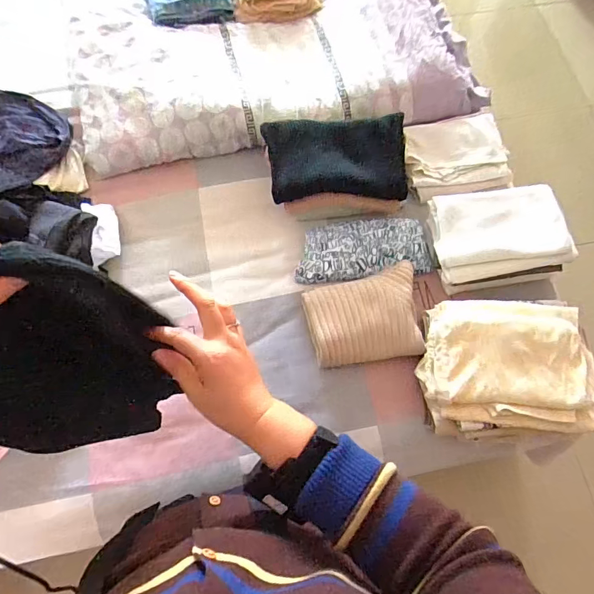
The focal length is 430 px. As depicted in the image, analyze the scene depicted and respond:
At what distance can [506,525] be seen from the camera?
1.287 meters

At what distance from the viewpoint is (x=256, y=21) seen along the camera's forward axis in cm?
107.6

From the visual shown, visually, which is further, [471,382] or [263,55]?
[263,55]

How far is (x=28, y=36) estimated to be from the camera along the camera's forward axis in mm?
1098

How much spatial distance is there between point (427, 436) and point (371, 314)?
265mm

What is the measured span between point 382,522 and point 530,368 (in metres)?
0.546

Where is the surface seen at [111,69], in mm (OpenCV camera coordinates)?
(-422, -519, 983)

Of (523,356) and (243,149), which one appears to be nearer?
(523,356)

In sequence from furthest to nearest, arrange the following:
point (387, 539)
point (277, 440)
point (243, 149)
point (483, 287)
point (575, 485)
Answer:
point (575, 485) → point (243, 149) → point (483, 287) → point (277, 440) → point (387, 539)

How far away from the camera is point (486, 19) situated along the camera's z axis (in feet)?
7.450

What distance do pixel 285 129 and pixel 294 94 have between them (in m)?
0.150

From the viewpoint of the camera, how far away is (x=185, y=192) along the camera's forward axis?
1018 millimetres

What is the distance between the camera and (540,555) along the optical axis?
1.275 metres

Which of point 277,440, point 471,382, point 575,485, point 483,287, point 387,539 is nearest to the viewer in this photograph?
point 387,539

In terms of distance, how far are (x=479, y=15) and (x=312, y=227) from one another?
6.932ft

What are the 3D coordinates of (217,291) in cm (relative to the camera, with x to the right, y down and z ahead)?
(-17.0, -1.3, 92.8)

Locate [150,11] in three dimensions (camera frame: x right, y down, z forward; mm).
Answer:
(-350, -679, 1028)

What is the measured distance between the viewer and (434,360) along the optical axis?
0.793 meters

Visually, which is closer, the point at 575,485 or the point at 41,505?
the point at 41,505

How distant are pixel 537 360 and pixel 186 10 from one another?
1084mm

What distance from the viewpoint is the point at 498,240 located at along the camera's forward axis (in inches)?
33.94

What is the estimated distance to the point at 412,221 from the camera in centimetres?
95.6

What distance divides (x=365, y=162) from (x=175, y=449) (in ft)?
2.298
